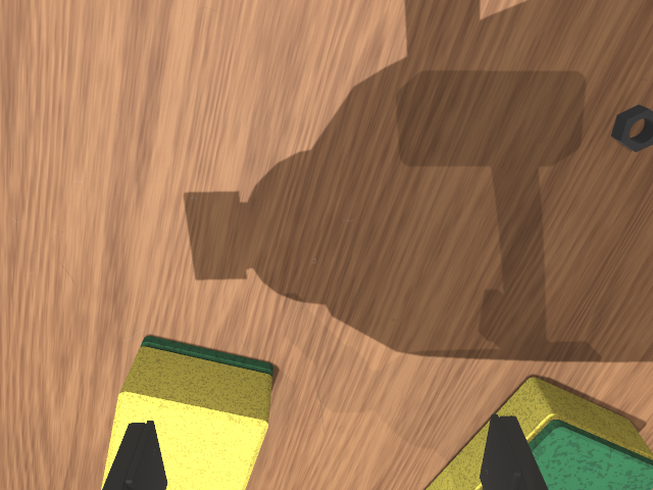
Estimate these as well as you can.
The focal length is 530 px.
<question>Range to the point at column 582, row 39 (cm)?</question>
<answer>Estimated at 17.1cm.</answer>
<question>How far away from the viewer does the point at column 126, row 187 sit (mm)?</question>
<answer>189mm or so.</answer>
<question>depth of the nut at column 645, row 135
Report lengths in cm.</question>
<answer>Looks like 18.3cm.</answer>
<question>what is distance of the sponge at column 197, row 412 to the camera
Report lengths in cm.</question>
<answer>Maybe 19.3cm.</answer>
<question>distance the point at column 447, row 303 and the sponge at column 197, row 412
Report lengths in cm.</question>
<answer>About 10.6cm.</answer>
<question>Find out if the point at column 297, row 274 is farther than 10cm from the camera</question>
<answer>Yep.</answer>
